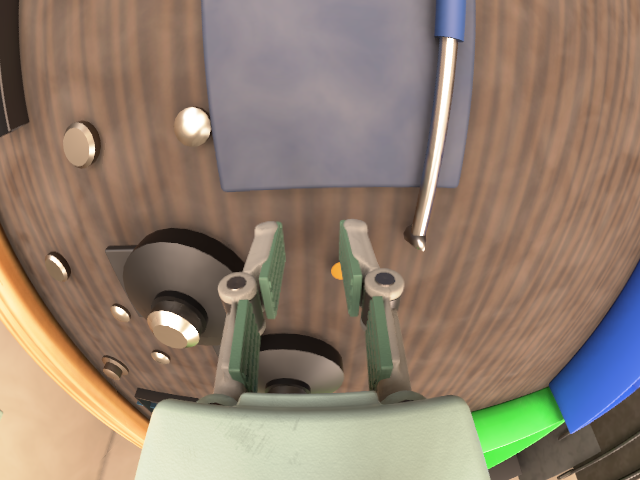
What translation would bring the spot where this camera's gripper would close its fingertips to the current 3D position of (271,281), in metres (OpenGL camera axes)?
(-0.015, -0.008, 0.027)

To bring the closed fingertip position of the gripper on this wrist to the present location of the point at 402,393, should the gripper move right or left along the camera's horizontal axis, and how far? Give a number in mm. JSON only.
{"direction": "right", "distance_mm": 25}

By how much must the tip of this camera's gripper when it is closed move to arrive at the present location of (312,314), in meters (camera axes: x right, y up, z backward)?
(-0.002, -0.055, -0.097)

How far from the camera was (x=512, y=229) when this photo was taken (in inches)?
7.51

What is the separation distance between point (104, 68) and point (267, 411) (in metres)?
0.202

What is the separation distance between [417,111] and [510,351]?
1.099 ft

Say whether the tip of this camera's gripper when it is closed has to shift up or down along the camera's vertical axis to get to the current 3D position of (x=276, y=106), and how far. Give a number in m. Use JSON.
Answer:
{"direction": "up", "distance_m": 0.078}

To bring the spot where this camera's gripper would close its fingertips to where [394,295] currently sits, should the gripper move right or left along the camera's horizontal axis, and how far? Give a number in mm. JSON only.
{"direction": "right", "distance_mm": 31}

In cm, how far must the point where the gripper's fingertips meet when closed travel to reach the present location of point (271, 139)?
6.8

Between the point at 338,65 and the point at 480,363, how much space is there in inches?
14.39

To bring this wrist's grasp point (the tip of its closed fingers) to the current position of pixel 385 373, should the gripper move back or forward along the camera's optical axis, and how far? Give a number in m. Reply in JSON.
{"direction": "back", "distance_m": 0.063}

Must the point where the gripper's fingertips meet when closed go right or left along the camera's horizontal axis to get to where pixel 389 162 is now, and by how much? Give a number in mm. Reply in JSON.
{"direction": "right", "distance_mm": 44}

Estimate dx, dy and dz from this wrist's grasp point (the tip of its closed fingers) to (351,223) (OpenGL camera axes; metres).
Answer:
(0.019, 0.016, 0.001)

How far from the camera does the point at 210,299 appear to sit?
181 mm

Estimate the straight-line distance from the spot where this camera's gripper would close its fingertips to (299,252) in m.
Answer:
0.062

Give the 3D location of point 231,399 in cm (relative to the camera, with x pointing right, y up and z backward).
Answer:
(-2.3, -4.1, -6.3)

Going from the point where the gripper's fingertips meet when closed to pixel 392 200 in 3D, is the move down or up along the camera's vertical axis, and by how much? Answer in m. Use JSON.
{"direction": "up", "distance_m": 0.034}

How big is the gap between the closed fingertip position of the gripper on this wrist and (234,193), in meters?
0.072

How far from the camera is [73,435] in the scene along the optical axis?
981 mm

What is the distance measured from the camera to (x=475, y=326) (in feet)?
0.839
